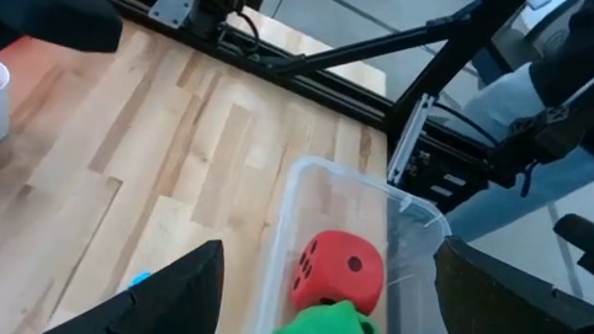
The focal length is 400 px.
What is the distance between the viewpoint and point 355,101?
72.0 cm

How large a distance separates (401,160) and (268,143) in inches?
8.91

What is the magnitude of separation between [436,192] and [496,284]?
0.773 metres

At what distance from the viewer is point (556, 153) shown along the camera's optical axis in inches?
27.03

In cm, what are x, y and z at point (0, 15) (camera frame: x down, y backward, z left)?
(-7.8, -20.5, 15.3)

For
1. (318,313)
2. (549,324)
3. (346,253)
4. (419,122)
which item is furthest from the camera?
(419,122)

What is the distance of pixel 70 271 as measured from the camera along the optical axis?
15.14 inches

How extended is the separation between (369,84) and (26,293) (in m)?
0.639

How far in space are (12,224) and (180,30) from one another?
377 millimetres

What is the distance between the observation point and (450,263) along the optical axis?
9.5cm

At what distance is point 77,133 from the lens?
474 mm

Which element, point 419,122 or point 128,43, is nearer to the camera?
point 128,43

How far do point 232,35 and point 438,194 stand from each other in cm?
50.0

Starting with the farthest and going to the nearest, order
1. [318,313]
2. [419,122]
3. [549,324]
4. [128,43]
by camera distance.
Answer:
[419,122], [128,43], [318,313], [549,324]

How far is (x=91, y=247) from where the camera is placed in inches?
15.98

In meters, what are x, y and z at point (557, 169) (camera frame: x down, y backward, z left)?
(0.005, -0.750, -0.488)

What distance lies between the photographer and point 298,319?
305 millimetres

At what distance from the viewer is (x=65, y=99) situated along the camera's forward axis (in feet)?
1.625

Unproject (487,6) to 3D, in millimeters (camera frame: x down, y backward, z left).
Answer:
(-211, -537, -251)

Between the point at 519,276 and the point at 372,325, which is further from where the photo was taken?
the point at 372,325

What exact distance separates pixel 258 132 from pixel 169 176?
0.521 feet

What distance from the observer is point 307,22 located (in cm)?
232.2

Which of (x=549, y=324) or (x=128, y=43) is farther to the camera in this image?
(x=128, y=43)
